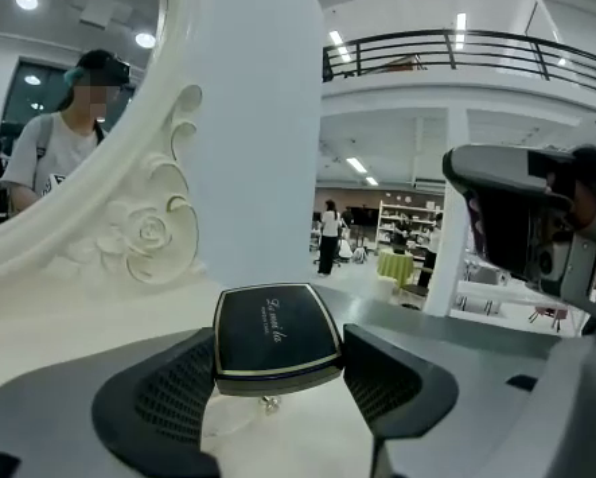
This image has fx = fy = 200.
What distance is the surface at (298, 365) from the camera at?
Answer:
9.5 centimetres
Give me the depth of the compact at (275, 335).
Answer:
10.4 centimetres
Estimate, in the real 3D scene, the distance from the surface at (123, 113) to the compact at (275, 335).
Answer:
30.3 centimetres
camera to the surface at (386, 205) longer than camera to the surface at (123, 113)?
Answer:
yep
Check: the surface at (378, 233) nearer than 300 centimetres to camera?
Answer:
nope
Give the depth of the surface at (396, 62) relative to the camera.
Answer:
210.3 centimetres
